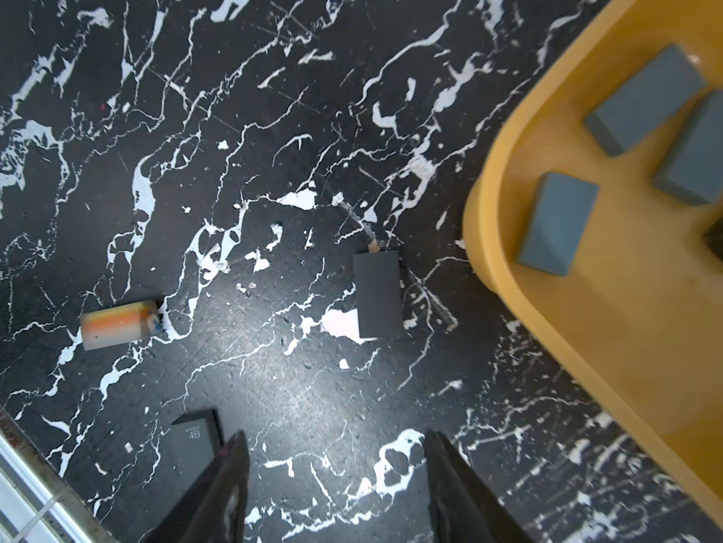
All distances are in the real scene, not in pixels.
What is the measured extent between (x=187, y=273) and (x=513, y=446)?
0.212 meters

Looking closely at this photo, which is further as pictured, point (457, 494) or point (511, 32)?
point (511, 32)

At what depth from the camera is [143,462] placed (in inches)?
7.35

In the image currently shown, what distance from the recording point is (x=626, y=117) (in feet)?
0.508

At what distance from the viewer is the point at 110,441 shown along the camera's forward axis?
0.613 ft

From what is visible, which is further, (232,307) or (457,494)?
(232,307)

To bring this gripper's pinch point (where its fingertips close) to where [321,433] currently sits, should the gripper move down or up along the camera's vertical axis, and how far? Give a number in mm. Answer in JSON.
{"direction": "down", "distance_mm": 39}

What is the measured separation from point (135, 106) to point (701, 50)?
299mm

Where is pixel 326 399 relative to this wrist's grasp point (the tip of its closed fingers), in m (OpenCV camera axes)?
(-0.015, 0.019, 0.085)

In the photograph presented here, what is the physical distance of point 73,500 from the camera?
7.60 inches

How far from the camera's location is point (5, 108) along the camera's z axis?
0.584 ft

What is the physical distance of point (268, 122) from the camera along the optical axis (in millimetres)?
173

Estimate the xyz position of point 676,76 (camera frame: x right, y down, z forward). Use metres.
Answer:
(0.145, -0.084, 0.153)

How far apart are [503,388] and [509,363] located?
0.046ft

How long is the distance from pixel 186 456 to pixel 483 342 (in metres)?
0.187

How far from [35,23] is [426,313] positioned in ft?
0.952

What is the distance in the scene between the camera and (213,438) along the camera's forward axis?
17.7 cm

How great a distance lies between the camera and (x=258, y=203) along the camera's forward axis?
17.6 cm

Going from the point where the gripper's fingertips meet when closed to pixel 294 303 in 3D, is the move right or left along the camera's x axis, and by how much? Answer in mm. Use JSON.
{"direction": "left", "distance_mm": 34}

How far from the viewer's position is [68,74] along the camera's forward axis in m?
0.176

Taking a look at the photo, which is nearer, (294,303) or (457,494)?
(457,494)

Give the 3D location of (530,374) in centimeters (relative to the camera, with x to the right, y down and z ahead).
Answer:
(9.2, 5.3, 17.5)

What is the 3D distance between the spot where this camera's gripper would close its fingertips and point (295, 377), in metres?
0.092

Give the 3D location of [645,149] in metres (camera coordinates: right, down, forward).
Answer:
(0.140, -0.057, 0.163)

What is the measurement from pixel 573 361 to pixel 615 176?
0.110 m
